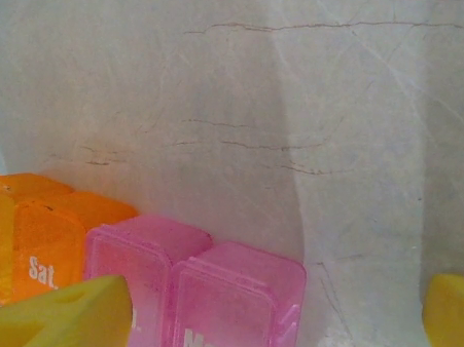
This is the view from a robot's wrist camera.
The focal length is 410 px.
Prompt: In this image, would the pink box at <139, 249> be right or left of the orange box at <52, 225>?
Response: Right.

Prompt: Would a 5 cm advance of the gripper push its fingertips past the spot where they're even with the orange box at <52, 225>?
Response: Yes.

